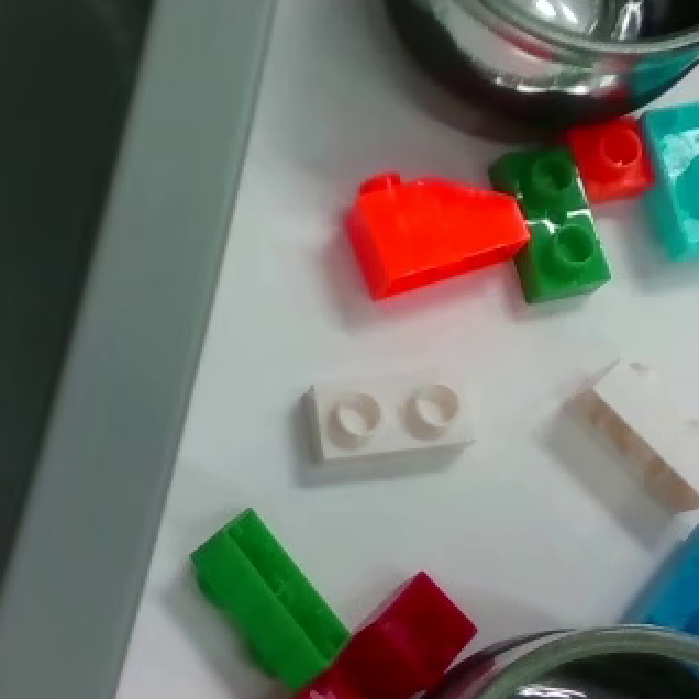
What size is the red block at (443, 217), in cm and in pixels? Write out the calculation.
Physical size ≈ 3.4 cm
Edges: (352, 245), (510, 197)
Size in pixels = √((510 - 352)² + (245 - 197)²) = 165 px
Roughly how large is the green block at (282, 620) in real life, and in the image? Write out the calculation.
Physical size ≈ 3.1 cm
Edges: (216, 535), (321, 670)
Size in pixels = √((321 - 216)² + (670 - 535)²) = 171 px
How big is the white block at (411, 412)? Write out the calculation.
Physical size ≈ 3.2 cm
Edges: (310, 425), (468, 405)
Size in pixels = √((468 - 310)² + (425 - 405)²) = 159 px
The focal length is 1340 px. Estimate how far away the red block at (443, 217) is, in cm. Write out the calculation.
Distance = focal length · physical size / size in pixels = 1340 · 3.4 / 165 = 27.6 cm
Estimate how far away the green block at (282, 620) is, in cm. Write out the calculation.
Distance = focal length · physical size / size in pixels = 1340 · 3.1 / 171 = 24.3 cm
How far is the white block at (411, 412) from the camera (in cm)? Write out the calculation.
Distance = focal length · physical size / size in pixels = 1340 · 3.2 / 159 = 27.0 cm
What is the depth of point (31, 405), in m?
0.263
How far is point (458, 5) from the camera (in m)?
0.255
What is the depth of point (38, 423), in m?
0.262
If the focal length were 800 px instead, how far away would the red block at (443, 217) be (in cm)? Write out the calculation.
Distance = focal length · physical size / size in pixels = 800 · 3.4 / 165 = 16.5 cm
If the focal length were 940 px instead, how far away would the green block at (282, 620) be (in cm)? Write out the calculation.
Distance = focal length · physical size / size in pixels = 940 · 3.1 / 171 = 17.0 cm
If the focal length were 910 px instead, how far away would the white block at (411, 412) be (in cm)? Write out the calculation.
Distance = focal length · physical size / size in pixels = 910 · 3.2 / 159 = 18.3 cm
